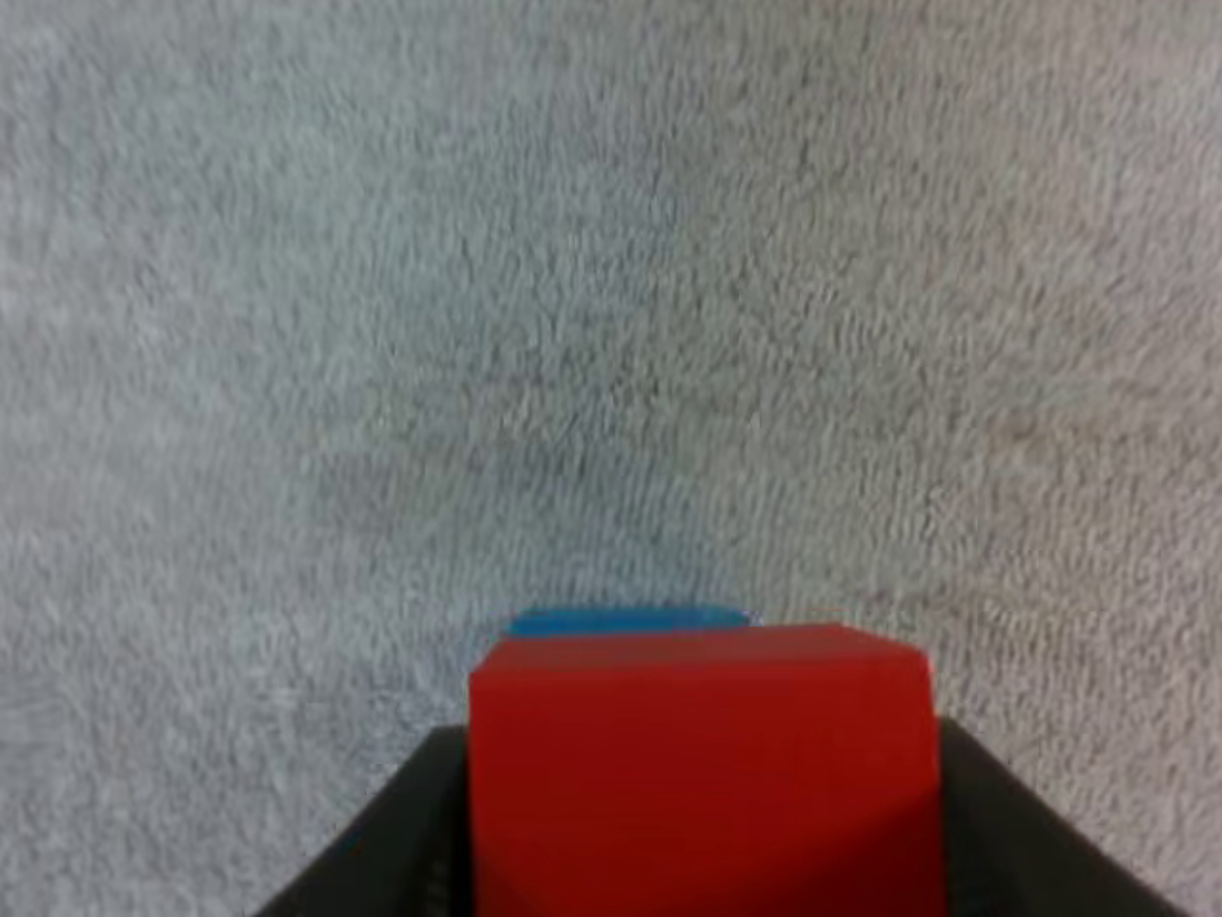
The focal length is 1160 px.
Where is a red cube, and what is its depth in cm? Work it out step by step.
Pixel: (739, 772)
Edges: (470, 770), (938, 770)
Size in pixels = 938 - 470 = 468 px
Real size ≈ 4.0 cm
Depth = focal length × real size / size in pixels = 1160 × 4.0 / 468 = 9.9 cm
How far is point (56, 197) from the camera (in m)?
0.235
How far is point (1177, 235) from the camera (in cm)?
24.2
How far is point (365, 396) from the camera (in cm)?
23.3
